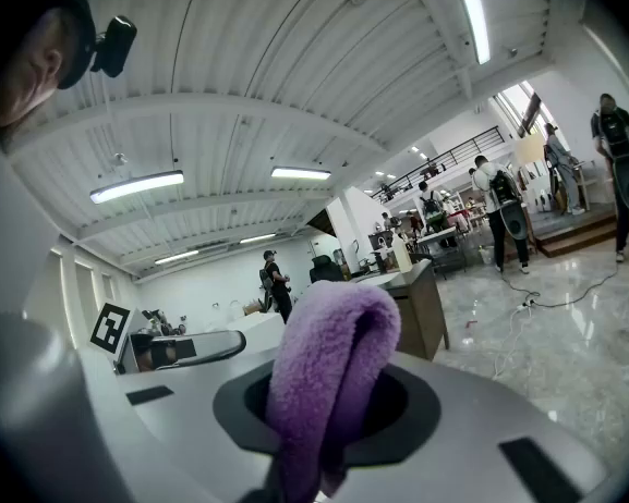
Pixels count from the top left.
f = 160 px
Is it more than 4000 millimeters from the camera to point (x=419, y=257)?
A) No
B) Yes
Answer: A
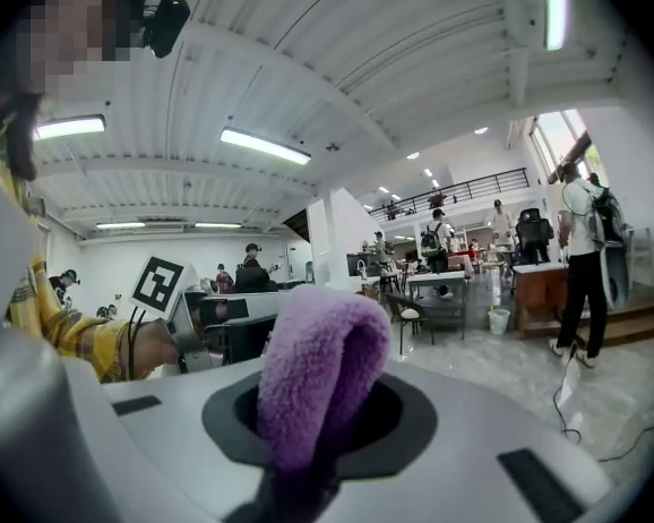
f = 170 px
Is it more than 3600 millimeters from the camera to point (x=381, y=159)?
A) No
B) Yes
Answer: A
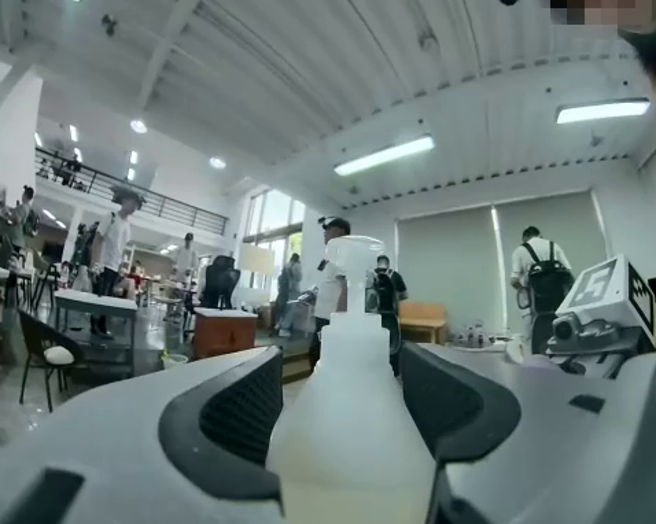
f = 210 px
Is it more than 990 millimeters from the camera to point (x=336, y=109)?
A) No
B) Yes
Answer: B
